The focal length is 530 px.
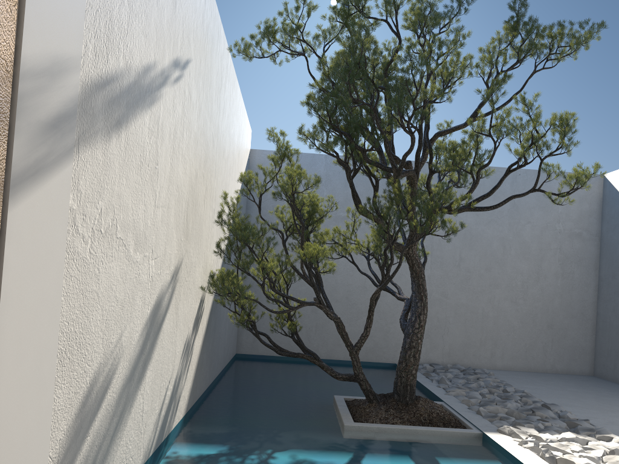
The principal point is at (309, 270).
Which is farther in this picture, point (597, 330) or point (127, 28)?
point (597, 330)

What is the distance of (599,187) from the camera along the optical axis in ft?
24.0

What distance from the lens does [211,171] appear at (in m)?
4.21

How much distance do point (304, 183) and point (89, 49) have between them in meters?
1.89

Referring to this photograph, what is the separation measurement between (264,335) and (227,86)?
2.24 metres

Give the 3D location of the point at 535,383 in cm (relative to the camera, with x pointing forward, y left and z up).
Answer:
(623, -264, -132)

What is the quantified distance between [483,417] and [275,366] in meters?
2.91

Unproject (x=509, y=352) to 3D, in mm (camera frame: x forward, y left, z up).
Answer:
(7234, -2703, -1107)

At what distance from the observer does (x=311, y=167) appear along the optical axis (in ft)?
23.7

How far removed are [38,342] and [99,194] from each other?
61 cm

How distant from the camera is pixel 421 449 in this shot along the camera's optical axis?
3504 mm

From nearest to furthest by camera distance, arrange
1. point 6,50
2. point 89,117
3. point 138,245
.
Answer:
point 6,50 < point 89,117 < point 138,245

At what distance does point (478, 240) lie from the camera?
7.26m

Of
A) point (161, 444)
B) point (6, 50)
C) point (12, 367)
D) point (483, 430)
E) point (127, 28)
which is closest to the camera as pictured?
point (6, 50)

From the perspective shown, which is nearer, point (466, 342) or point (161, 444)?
point (161, 444)

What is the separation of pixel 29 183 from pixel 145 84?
3.67ft

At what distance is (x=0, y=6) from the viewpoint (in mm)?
1219

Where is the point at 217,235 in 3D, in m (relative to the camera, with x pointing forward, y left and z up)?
(4.75, 0.82, 0.31)

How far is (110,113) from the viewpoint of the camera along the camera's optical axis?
6.41 ft

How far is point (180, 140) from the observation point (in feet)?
10.1

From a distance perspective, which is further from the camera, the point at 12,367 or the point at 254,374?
the point at 254,374

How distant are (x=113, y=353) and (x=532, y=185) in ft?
21.6

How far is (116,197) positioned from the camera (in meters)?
2.08
